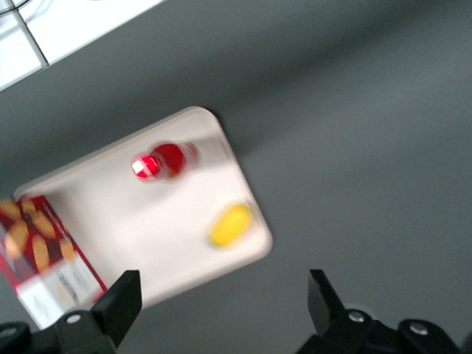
the tray located at (x=141, y=244) est. width = 307 millimetres.
d(the tray located at (x=141, y=244), the bottle located at (x=163, y=160)) = 228 millimetres.
